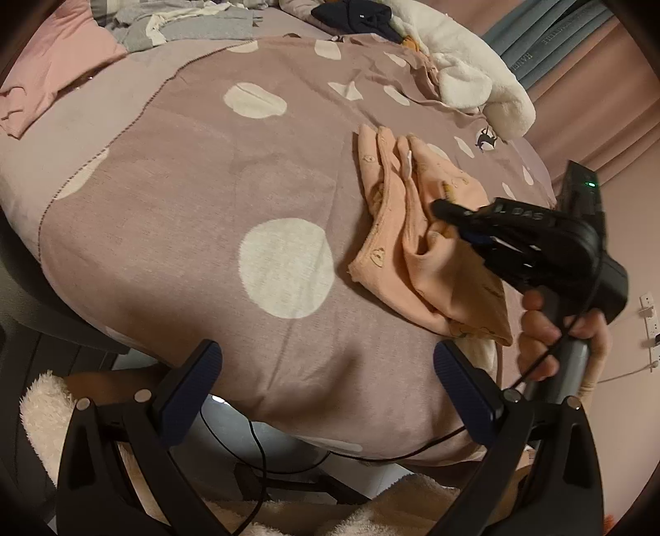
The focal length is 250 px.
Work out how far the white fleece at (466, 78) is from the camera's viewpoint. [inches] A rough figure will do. The depth is 17 inches.
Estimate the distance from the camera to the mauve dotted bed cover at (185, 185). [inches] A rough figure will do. Looks like 6 inches.
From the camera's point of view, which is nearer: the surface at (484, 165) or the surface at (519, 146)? The surface at (484, 165), by the look of it.
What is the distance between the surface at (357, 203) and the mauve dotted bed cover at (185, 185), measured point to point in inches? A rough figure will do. My estimate is 5 inches.
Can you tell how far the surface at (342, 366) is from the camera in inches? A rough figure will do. 6 inches, roughly.
